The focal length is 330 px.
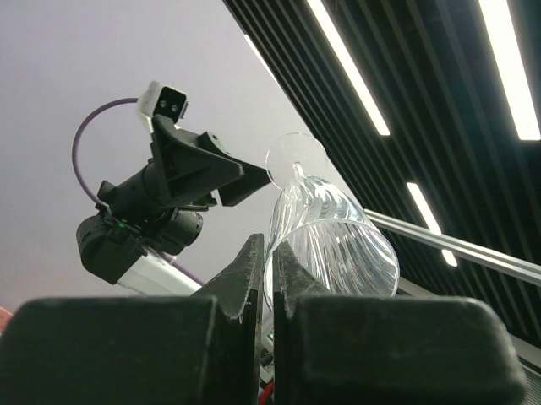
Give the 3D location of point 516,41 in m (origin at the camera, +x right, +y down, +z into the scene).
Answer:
(1.037, -0.687, 1.386)

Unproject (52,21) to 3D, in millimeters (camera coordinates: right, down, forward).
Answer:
(-437, -367, 657)

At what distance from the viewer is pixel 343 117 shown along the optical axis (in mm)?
2965

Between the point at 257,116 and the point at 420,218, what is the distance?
279.3 centimetres

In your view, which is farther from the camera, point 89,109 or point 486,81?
point 486,81

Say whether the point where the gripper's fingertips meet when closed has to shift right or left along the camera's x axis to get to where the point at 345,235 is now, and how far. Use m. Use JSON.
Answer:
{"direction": "right", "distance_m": 0.037}

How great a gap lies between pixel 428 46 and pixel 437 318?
2.122 m

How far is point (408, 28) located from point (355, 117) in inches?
39.27

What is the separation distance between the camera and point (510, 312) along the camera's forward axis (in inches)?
130.36

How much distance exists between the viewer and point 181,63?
0.776 m

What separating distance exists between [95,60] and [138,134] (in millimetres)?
174

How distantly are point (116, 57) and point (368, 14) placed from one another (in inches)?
67.24

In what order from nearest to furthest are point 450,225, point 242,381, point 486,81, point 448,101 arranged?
point 242,381 → point 486,81 → point 448,101 → point 450,225

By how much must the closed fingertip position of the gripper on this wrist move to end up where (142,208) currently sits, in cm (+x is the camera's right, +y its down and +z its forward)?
(-15.7, -1.1, 26.1)

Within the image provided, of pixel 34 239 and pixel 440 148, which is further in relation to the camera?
pixel 440 148

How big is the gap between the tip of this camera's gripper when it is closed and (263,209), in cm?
79.3

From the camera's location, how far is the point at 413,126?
96.04 inches

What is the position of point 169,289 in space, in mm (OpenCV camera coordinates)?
(-146, 124, 478)

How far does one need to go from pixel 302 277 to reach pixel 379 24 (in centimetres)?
225.1

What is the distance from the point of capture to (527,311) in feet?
10.258

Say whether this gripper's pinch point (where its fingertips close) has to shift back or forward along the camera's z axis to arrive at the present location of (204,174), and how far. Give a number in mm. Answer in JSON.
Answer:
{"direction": "forward", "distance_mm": 185}

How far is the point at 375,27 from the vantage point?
1949 mm

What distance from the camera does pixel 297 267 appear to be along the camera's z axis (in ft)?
0.339

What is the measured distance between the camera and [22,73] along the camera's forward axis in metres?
0.655

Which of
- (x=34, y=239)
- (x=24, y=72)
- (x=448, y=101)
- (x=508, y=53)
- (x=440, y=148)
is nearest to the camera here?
(x=24, y=72)

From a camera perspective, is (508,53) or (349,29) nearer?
(508,53)

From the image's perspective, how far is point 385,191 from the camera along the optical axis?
335.2cm
